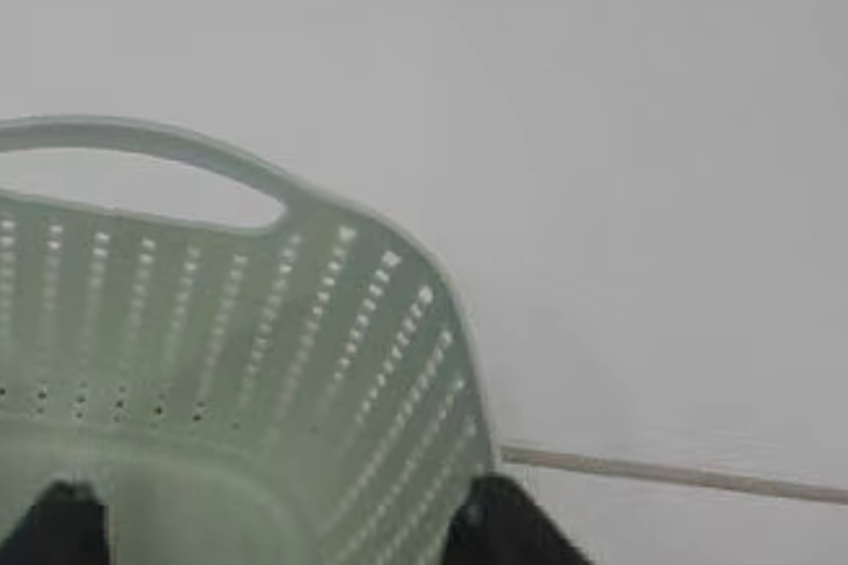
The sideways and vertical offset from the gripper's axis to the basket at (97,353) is 4.0 cm left and 8.1 cm down.
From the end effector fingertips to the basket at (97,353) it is 19.9 cm.
